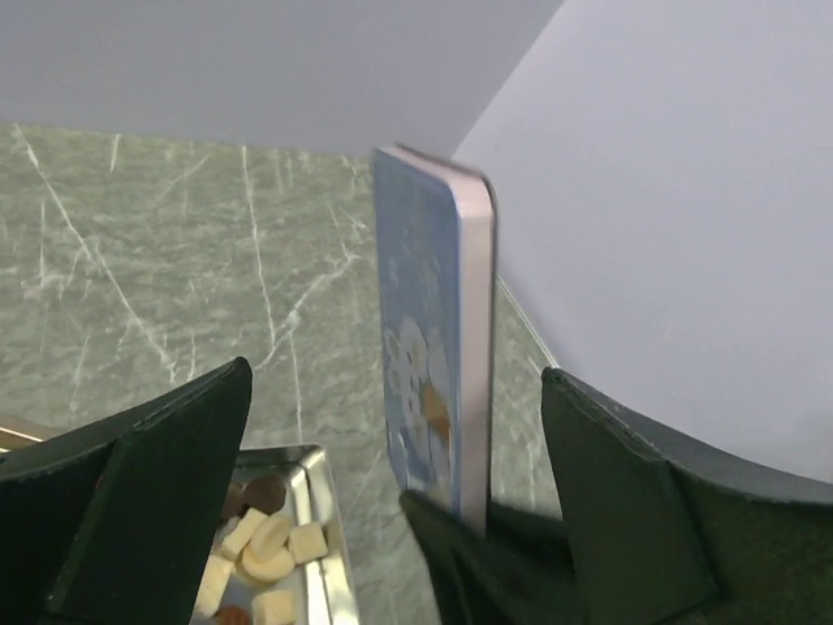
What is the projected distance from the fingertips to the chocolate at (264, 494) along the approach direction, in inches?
Around 2.5 inches to go.

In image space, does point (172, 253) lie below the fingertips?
No.

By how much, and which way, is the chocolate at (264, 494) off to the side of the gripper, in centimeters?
11.4 centimeters left, roughly.

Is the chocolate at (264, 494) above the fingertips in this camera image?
No.

